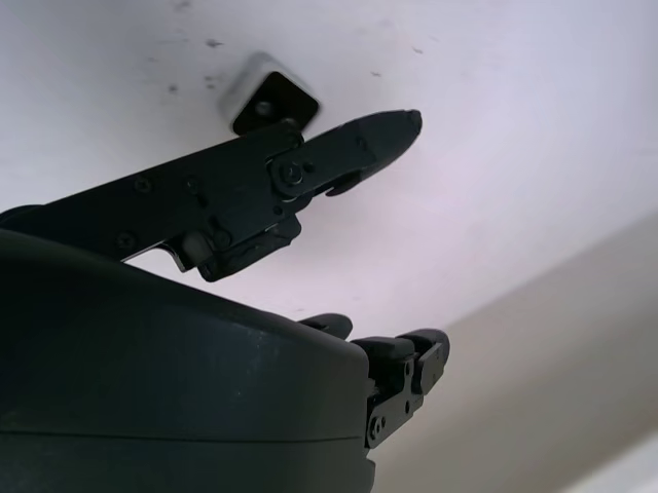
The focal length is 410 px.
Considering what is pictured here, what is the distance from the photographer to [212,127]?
9.05 inches

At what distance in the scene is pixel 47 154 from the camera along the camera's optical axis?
20.4cm

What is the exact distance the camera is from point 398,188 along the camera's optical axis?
333 millimetres

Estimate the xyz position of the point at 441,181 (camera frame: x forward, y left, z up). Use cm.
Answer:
(35.0, -9.0, 5.8)

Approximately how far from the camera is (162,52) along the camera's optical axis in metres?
0.19

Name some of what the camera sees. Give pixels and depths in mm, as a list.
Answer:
- cube (269, 100): 223 mm

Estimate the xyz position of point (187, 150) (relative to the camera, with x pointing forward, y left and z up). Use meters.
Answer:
(0.234, 0.087, 0.057)

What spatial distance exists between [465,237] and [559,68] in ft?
0.61

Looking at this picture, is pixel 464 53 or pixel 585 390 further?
pixel 585 390

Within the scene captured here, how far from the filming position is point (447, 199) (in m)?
0.37

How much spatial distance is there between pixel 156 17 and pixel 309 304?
0.28 m

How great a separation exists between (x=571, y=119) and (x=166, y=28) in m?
0.34

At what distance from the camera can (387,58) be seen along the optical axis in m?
0.24

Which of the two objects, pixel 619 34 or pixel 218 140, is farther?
pixel 619 34

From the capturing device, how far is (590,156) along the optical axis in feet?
1.39

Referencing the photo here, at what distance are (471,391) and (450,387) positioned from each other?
0.125 ft

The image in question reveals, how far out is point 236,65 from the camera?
210 millimetres
